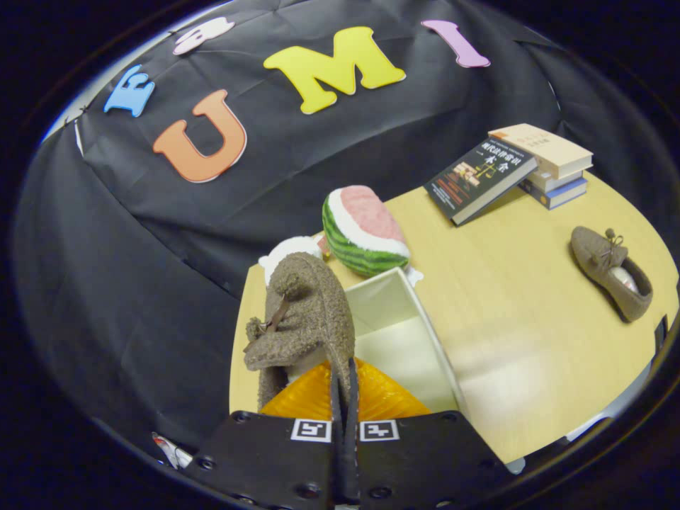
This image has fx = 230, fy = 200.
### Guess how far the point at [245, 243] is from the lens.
81.9 cm

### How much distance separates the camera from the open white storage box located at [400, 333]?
35.0 cm

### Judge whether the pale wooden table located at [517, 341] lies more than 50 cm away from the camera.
no

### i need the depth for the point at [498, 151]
39.3 cm

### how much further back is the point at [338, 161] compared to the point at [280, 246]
12.5 cm

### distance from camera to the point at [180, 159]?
55.5 cm

